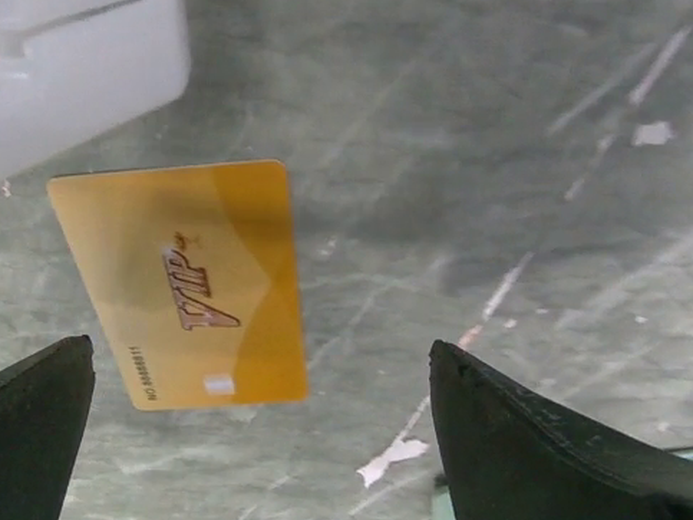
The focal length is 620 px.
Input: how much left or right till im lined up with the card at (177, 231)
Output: 2.0 centimetres to the left
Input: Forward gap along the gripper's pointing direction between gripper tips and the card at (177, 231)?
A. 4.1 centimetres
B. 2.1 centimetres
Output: B.
